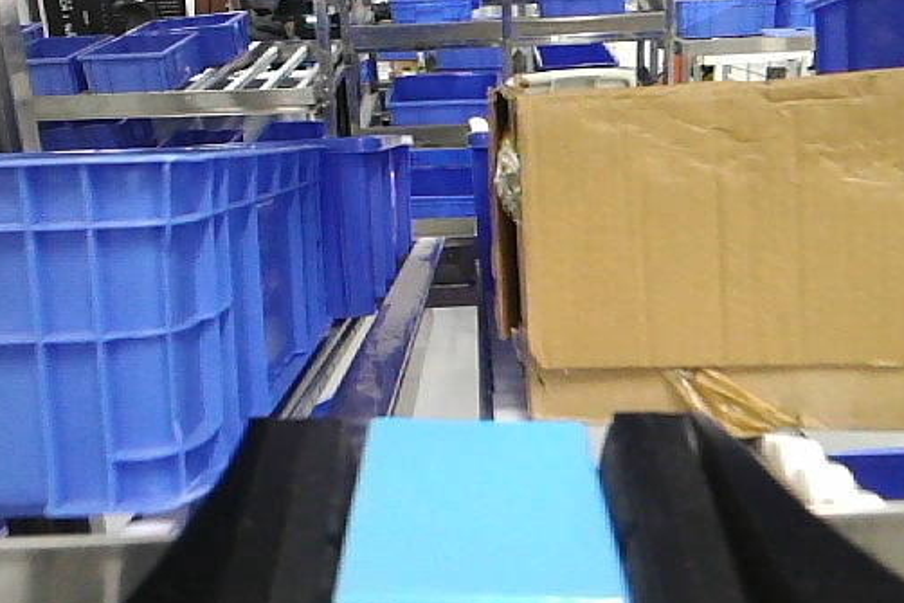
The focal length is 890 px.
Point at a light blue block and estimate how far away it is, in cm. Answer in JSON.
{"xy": [478, 528], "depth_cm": 9.2}
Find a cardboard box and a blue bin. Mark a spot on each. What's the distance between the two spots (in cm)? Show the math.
Cardboard box: pixel (762, 234), depth: about 46.3 cm
Blue bin: pixel (98, 324), depth: about 37.2 cm
Difference in the image plane: about 30.7 cm
Depth difference = 46.3 - 37.2 = 9.1 cm
Straight-line distance = sqrt(difference in the image plane^2 + depth difference^2) = sqrt(30.7^2 + 9.1^2) = 32.0 cm
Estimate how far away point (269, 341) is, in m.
0.553
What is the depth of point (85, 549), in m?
0.339
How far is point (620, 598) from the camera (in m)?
0.083
